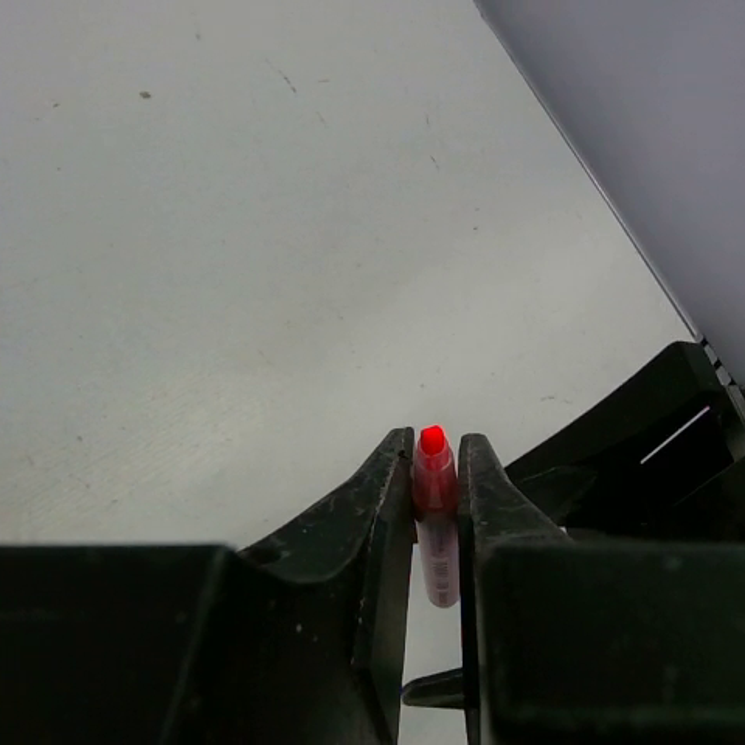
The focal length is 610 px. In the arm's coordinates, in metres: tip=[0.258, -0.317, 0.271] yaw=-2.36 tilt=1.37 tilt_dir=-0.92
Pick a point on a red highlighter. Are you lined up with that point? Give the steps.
Red highlighter: at (433, 472)
Going straight down, the gripper lands at: (208, 569)
Offset right in the picture ~ -0.008 m (measured parallel to the ground, though from here the point appears right of the landing spot)
Offset up in the picture ~ -0.011 m (measured parallel to the ground, though from here the point appears above the landing spot)
Picture right, in the arm's axes = (cos(yaw), sin(yaw)) = (cos(-2.36), sin(-2.36)) = (-0.710, -0.704)
Picture up, in the arm's axes = (-sin(yaw), cos(yaw)) = (0.704, -0.710)
Move = offset right * picture right + offset up * picture up = -0.008 * (-0.710, -0.704) + (-0.011) * (0.704, -0.710) = (-0.002, 0.013) m
New position = tip + move = (0.258, -0.317) + (-0.002, 0.013) = (0.256, -0.304) m
Length of the move = sqrt((-0.002)**2 + 0.013**2) = 0.013 m
Lined up (within 0.02 m)? 0.013 < 0.02, so yes
